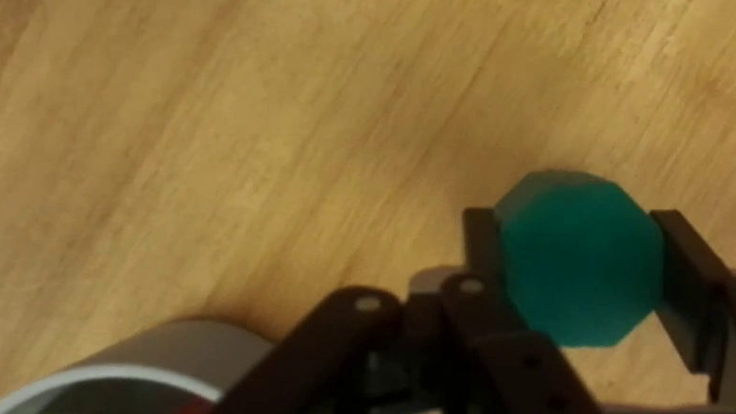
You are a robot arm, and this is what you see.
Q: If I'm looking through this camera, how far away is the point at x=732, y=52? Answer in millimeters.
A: 188 mm.
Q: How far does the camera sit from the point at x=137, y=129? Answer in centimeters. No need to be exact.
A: 21 cm.
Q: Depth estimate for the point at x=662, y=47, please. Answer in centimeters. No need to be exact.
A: 19 cm.
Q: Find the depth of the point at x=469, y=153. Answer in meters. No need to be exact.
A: 0.20 m.
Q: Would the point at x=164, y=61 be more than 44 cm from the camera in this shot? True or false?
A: False.
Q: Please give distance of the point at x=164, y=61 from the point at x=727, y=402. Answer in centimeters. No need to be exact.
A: 17 cm.
